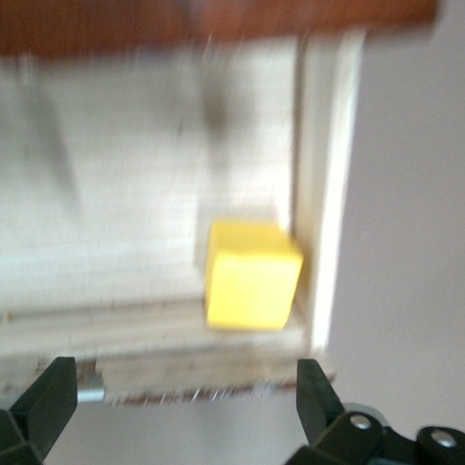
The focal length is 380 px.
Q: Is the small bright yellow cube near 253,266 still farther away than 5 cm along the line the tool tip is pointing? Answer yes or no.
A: Yes
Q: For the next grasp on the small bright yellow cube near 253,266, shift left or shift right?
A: Pretty sure it's right.
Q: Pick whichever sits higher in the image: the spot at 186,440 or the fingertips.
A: In the image, the fingertips appear higher than the spot at 186,440.
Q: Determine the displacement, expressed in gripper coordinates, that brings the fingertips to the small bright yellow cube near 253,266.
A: It's 3.7 cm right, 3.7 cm up and 7.5 cm forward in the gripper's frame.
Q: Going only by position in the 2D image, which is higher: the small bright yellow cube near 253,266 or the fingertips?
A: The small bright yellow cube near 253,266 is higher in the 2D image.
